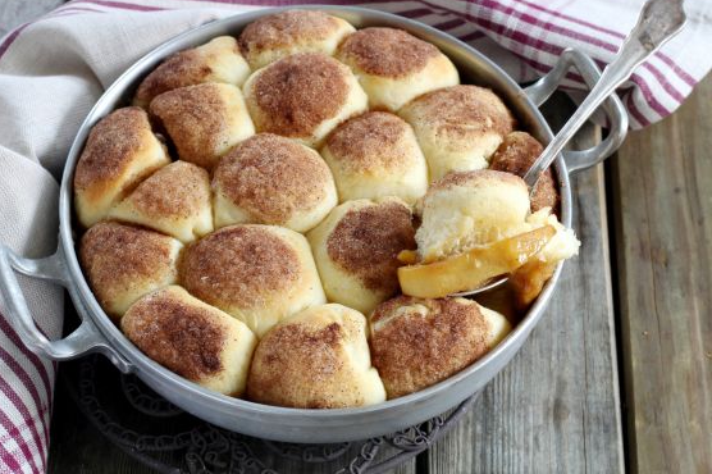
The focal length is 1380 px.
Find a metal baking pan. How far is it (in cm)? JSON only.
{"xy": [249, 410], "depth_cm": 60.0}
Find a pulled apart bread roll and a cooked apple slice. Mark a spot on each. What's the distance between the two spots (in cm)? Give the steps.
Pulled apart bread roll: at (254, 273), depth ≈ 62.6 cm
Cooked apple slice: at (473, 265), depth ≈ 60.0 cm
Difference across the image ≈ 9.7 cm
Depth difference = 62.6 - 60.0 = 2.6 cm
Distance = √(difference across the image² + depth difference²) = √(9.7² + 2.6²) = 10.0 cm
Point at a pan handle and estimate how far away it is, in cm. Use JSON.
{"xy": [24, 315], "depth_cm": 63.3}
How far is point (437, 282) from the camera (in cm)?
60.5
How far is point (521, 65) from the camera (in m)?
0.809
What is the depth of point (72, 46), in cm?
76.5
